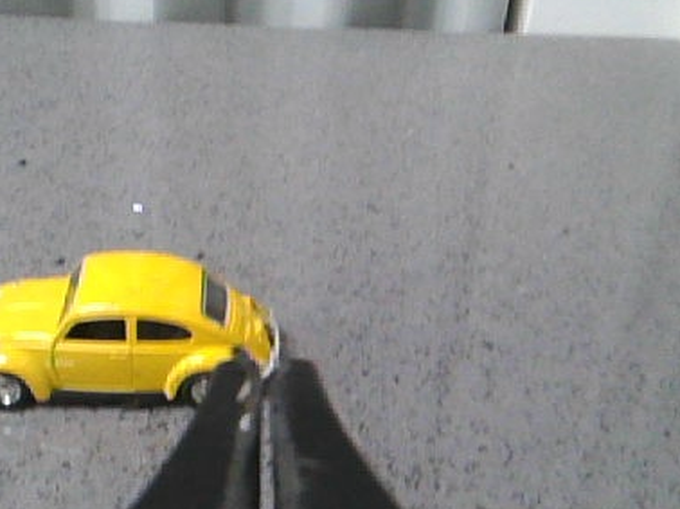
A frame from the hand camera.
Measured left/right from the fingertips, the beetle @ <114, 330> sits 0.047 metres to the left.
